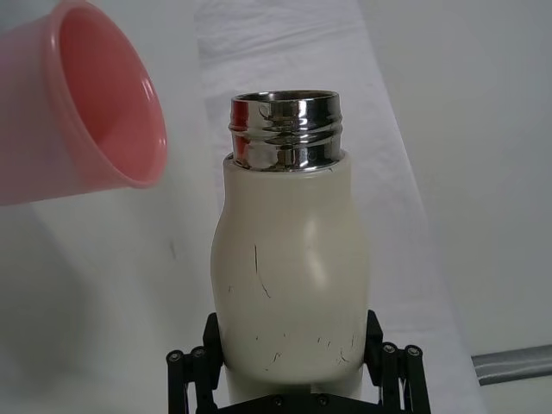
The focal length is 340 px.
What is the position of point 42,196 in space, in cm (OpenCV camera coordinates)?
(-8.8, -0.6, 12.6)

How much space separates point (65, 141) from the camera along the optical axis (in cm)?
9.8

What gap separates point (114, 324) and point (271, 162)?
174 millimetres

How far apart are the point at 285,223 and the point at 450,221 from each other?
61.4 cm

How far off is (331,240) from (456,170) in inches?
23.65

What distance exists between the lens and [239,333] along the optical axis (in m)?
0.141

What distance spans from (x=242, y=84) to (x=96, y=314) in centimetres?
52.2

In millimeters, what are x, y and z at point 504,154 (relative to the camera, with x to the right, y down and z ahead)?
(419, -107, 626)

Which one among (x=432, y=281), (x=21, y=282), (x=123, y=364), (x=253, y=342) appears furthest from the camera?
(x=432, y=281)

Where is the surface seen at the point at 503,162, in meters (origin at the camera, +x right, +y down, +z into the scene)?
(0.418, -0.093, 0.627)

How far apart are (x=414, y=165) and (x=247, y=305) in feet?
1.898

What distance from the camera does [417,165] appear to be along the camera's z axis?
2.049ft

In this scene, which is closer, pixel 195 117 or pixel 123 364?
pixel 123 364

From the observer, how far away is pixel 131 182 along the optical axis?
119 mm

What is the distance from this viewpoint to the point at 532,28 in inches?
24.51

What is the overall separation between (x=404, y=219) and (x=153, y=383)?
1.349 feet

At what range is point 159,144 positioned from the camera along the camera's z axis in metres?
0.153

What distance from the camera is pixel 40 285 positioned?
173 mm

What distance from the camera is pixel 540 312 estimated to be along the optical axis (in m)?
0.624

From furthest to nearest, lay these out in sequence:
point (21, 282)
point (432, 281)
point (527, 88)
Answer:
point (527, 88) → point (432, 281) → point (21, 282)

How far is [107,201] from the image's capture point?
0.246 metres

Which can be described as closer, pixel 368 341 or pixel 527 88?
pixel 368 341

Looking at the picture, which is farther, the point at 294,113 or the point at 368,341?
the point at 368,341
